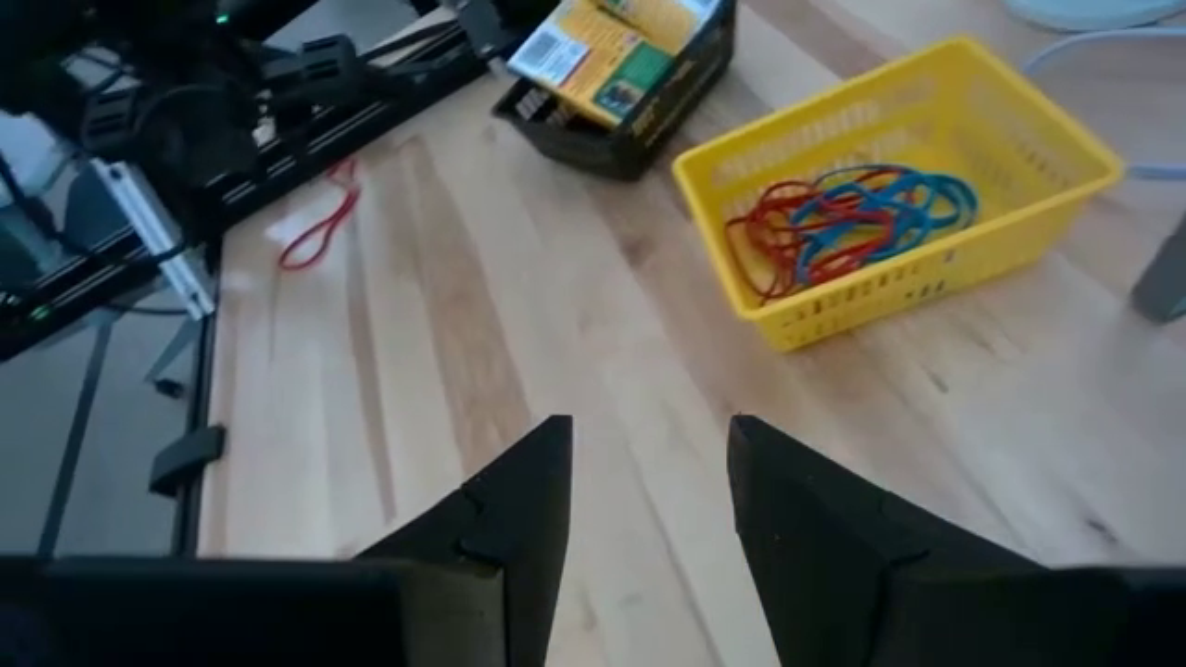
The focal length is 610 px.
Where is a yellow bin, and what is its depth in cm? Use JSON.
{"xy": [940, 112], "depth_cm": 31.0}
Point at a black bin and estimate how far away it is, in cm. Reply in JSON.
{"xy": [606, 151], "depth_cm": 36.7}
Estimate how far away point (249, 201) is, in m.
0.567
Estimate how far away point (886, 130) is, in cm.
31.7
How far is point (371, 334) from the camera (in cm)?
41.9
